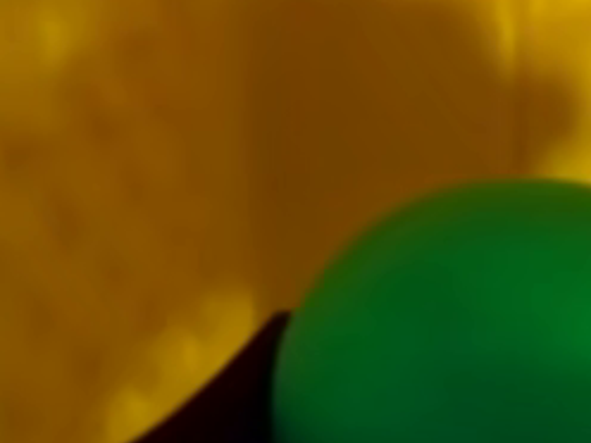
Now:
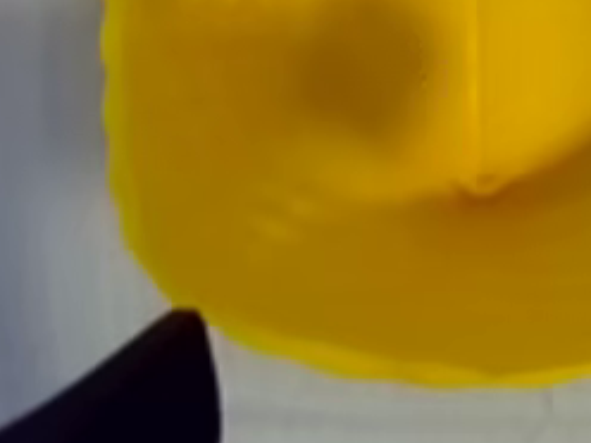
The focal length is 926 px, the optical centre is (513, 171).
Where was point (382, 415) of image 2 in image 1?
out of view
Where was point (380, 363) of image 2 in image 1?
out of view
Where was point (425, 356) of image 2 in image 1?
out of view
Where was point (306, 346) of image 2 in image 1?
out of view
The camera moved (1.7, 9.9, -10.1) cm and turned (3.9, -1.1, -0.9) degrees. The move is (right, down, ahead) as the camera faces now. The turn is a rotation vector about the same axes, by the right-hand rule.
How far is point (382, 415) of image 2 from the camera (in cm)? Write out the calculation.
Same point in image 1: out of view, so can't triangulate
Estimated depth ~ 34.3 cm
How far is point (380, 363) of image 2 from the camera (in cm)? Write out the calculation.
Same point in image 1: out of view, so can't triangulate
Estimated depth ~ 21.6 cm
